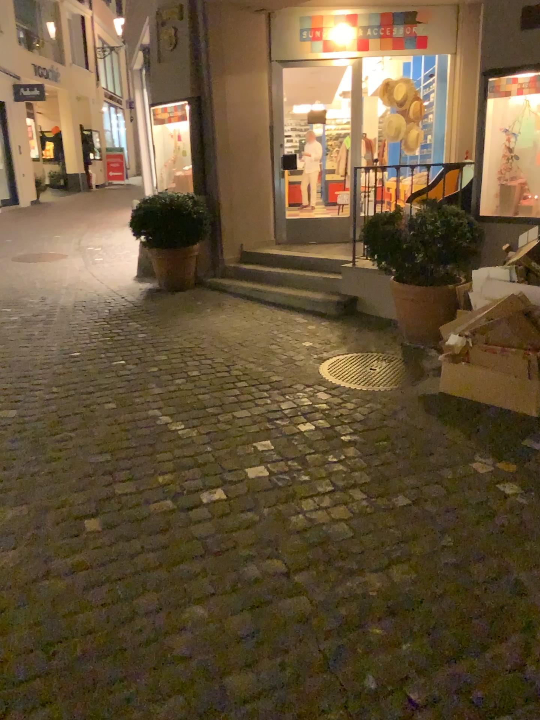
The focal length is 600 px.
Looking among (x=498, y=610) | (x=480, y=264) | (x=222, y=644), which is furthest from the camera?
(x=480, y=264)

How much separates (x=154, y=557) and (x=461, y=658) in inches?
42.5

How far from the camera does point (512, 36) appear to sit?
154 inches

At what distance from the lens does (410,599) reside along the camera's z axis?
195 centimetres

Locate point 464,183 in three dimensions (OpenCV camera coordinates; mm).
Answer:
(1503, -1303, 4590)

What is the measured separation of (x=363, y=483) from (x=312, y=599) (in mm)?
776

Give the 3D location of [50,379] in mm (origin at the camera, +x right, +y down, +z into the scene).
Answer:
(-1415, 179, 3867)

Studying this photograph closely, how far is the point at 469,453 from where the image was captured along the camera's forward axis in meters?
2.92

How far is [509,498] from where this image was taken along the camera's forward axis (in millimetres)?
2537

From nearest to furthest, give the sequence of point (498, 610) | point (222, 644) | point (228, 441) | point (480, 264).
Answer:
point (222, 644)
point (498, 610)
point (228, 441)
point (480, 264)

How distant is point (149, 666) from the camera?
1696mm

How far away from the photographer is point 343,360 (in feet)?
13.8

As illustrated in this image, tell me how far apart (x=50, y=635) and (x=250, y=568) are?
68 cm

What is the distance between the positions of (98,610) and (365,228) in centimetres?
329

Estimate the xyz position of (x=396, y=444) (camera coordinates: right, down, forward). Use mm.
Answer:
(644, 465, 3004)

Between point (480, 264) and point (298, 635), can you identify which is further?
point (480, 264)

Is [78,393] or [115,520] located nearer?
[115,520]

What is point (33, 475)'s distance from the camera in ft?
8.95

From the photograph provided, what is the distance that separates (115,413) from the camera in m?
3.35

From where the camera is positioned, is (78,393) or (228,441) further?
(78,393)

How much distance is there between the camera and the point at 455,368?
140 inches

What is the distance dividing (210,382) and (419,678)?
2391 mm

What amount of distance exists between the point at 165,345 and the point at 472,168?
2681mm
